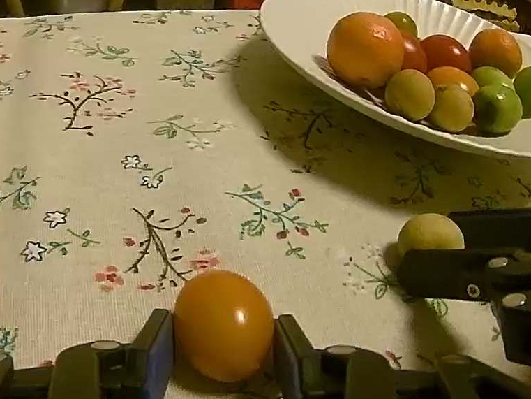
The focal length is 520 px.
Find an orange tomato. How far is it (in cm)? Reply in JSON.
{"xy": [220, 315], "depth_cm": 14.0}
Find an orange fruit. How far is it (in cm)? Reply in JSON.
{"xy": [363, 44], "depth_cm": 24.3}
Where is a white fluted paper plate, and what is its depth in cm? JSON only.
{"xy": [298, 16], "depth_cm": 30.1}
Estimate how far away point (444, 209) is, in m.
0.224
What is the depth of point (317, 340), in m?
0.169
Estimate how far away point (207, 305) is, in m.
0.143
